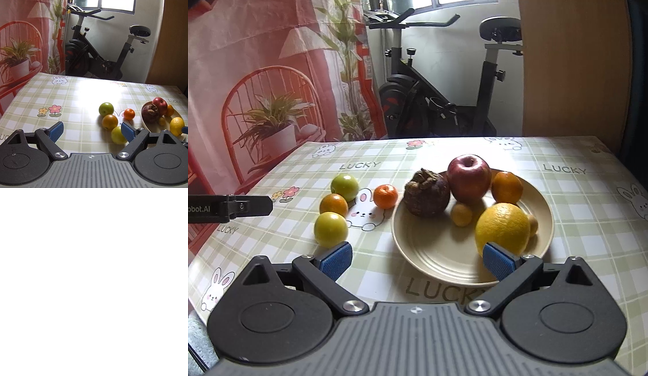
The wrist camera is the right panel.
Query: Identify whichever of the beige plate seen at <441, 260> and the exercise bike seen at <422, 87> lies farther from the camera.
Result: the exercise bike
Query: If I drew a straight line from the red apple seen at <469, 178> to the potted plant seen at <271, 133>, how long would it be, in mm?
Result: 702mm
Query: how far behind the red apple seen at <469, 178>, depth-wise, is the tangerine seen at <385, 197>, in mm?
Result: 47mm
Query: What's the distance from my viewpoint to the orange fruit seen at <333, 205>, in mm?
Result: 284mm
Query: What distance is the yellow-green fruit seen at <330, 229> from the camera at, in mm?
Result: 246mm
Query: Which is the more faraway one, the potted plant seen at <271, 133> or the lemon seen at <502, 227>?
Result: the potted plant
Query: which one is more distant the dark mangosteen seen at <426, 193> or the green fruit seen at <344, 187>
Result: the green fruit
